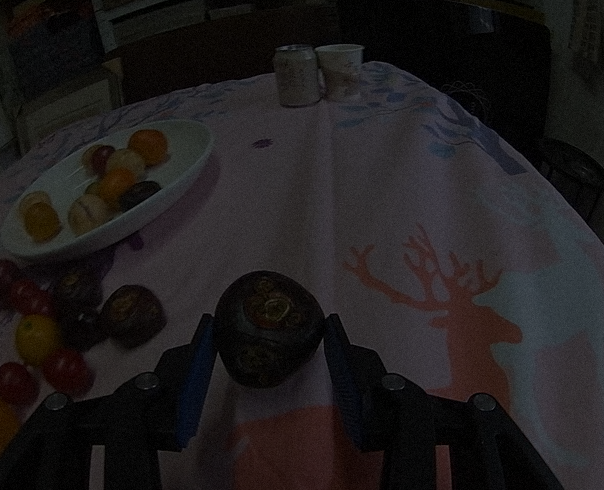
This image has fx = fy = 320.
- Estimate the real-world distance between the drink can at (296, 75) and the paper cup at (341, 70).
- Around 6.7 cm, point to point.
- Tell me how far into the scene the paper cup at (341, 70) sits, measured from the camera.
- About 40.6 cm from the camera.
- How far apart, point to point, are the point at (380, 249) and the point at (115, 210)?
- Roughly 22.9 cm.
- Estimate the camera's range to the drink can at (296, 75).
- Maybe 40.3 cm.
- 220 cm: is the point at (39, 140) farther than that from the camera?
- No
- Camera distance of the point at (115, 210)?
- Maybe 25.2 cm.
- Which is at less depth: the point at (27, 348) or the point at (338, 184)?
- The point at (27, 348) is closest.
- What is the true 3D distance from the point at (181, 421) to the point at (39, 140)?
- Around 160.2 cm, point to point.
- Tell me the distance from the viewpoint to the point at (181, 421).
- I'd say 6.1 cm.
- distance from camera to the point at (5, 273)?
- It's roughly 17.8 cm from the lens.
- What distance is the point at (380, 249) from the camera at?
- The depth is 19.6 cm.
